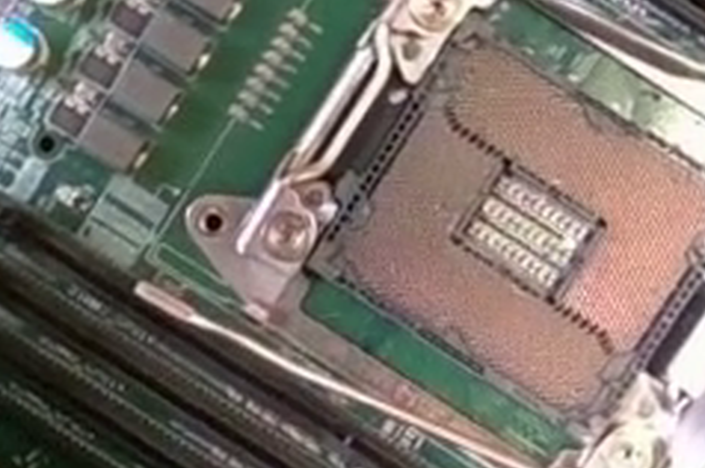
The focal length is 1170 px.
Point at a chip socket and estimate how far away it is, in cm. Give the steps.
Pixel: (519, 223)
Edges: (382, 140), (678, 316)
Apparent span = √((678 − 382)² + (316 − 140)²) = 344 px
Real span ≈ 5.9 cm
Depth = focal length × real span / apparent span = 1170 × 5.9 / 344 = 20.1 cm
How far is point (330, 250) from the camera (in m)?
0.201
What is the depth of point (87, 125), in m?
0.200
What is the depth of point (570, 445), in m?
0.205
